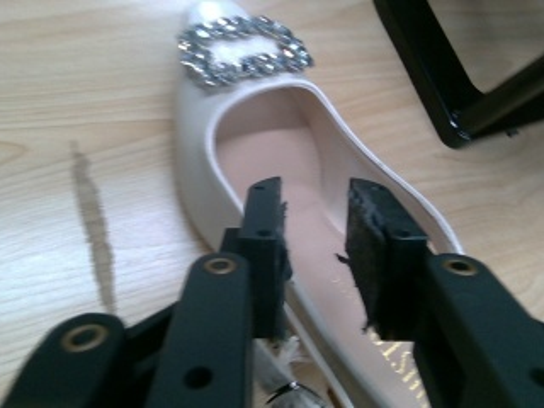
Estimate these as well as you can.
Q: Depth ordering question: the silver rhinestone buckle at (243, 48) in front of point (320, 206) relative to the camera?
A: Yes.
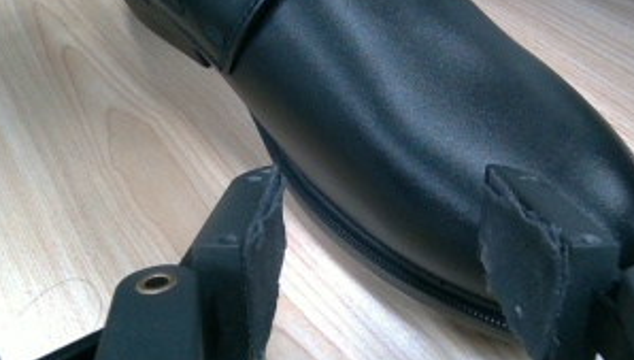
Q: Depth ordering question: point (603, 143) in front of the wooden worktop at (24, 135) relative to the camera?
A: Yes.
